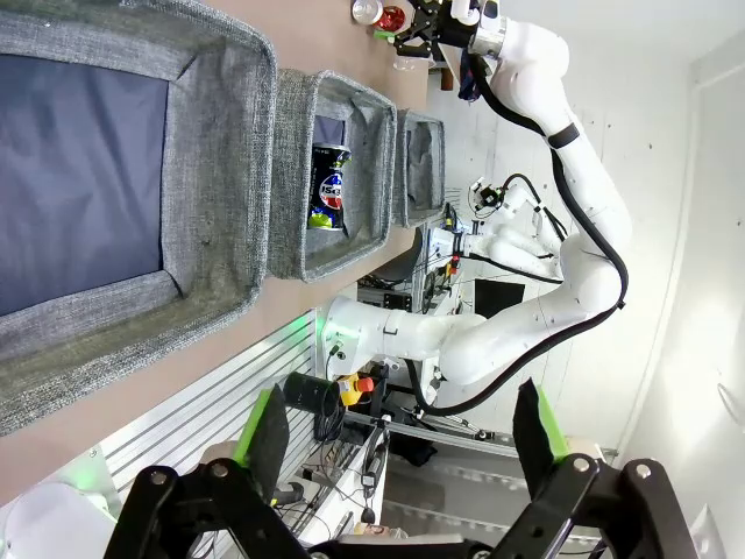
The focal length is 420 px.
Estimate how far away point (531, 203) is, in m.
1.93
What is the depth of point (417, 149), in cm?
94.0
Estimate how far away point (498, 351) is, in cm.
83.1
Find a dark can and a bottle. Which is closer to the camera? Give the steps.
Dark can: at (330, 157), depth ≈ 51.5 cm
Bottle: at (353, 387), depth ≈ 108.3 cm
Comparison: 51.5 < 108.3
Closer: dark can
